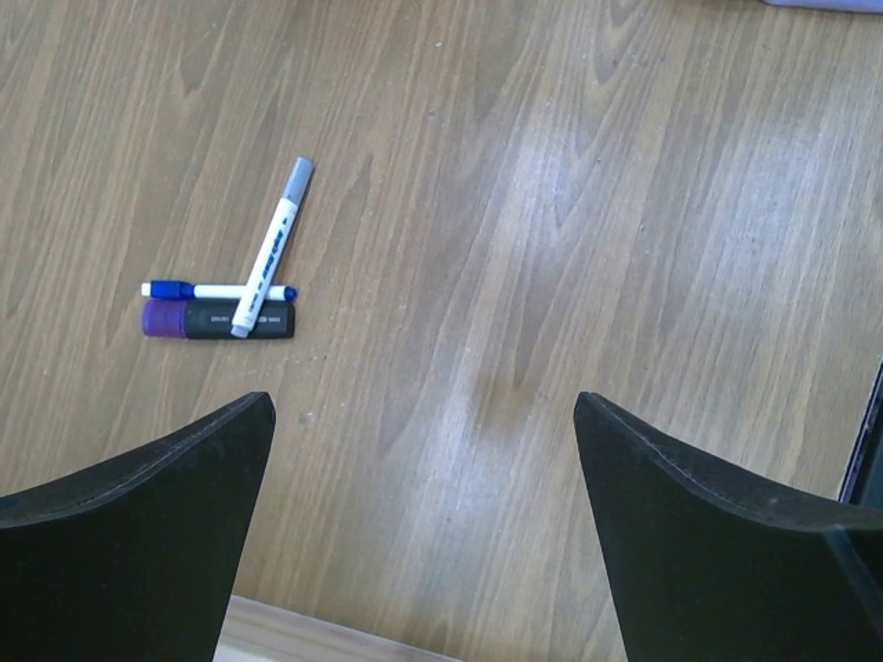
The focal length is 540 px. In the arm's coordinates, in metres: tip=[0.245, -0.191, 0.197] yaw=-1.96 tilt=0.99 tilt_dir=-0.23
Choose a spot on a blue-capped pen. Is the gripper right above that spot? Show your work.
Blue-capped pen: at (180, 290)
Spot straight below the gripper: (507, 398)
Error right in the image ≈ -0.218 m
Error up in the image ≈ 0.071 m
Image right, in the arm's axes = (cos(yaw), sin(yaw)) = (cos(-1.96), sin(-1.96)) = (-0.379, -0.925)
Image up, in the arm's axes = (-sin(yaw), cos(yaw)) = (0.925, -0.379)
Move = error right × image right + error up × image up = -0.218 × (-0.379, -0.925) + 0.071 × (0.925, -0.379) = (0.148, 0.175) m
Goal = tip + move = (0.245, -0.191) + (0.148, 0.175) = (0.393, -0.016) m
Distance to move = √(0.148² + 0.175²) = 0.229 m
Lined up (within 0.02 m)? 0.229 ≥ 0.02, so no
